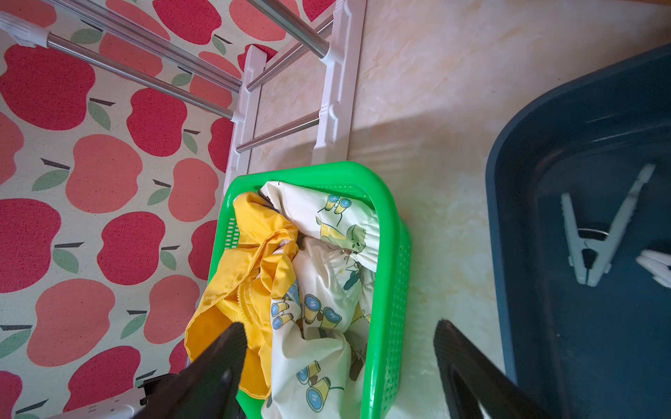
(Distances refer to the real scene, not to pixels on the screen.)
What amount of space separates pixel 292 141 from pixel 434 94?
29.6 cm

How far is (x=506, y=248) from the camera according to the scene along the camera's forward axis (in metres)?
0.153

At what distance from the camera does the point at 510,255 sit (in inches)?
6.15

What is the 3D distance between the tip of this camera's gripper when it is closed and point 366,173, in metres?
0.130

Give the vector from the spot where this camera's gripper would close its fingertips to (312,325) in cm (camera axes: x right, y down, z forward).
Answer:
(-2.4, 6.1, 13.2)

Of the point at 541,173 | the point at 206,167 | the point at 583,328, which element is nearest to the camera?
the point at 583,328

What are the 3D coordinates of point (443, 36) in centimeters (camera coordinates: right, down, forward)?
(12.5, -18.1, 27.5)

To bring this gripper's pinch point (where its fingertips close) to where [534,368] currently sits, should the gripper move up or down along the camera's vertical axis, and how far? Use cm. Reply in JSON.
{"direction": "down", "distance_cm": 5.0}

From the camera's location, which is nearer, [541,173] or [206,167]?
[541,173]

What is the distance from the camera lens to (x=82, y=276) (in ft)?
1.904

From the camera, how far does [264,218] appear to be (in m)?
0.326

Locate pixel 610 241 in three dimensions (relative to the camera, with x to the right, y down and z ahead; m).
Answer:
(0.176, 0.024, 0.151)

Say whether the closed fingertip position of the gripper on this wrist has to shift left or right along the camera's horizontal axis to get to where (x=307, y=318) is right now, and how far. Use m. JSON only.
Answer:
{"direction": "left", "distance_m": 0.030}

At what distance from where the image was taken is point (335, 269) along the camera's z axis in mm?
244

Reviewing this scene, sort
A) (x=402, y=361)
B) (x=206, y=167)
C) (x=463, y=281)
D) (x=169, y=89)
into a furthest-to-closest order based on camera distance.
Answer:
(x=206, y=167), (x=169, y=89), (x=402, y=361), (x=463, y=281)

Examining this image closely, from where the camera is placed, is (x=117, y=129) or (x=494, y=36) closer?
(x=494, y=36)

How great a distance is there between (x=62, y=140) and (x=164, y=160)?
0.196 m

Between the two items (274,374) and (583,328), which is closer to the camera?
(583,328)

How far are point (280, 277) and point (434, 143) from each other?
0.218 m

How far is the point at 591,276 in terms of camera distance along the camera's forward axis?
155mm

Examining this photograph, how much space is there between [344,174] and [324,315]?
5.19 inches

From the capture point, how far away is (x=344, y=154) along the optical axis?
345 mm

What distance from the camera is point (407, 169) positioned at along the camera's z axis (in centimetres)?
28.2

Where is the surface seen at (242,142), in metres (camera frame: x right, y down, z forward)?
(-0.246, -0.145, 0.608)

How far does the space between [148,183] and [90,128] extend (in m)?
0.167

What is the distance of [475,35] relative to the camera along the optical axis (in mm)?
249

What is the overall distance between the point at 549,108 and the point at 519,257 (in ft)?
0.311
